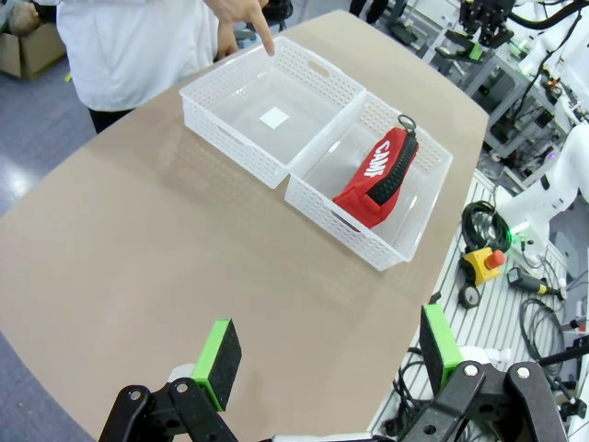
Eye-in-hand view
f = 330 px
[request] Can you tell how far the spot at (x=212, y=250) is from the camera?
[1] 44.8 cm
[2] 84.4 cm
[3] 159.0 cm
[reply] 1
[request] The spot at (x=419, y=114) is further than the spot at (x=189, y=339) by how much?
[1] 17.5 cm
[2] 3.9 cm
[3] 37.4 cm
[4] 8.2 cm
[reply] 3
[request] Report the point-to-point distance between the spot at (x=189, y=339) and the spot at (x=186, y=138).
[1] 8.3 cm
[2] 31.8 cm
[3] 16.2 cm
[reply] 2
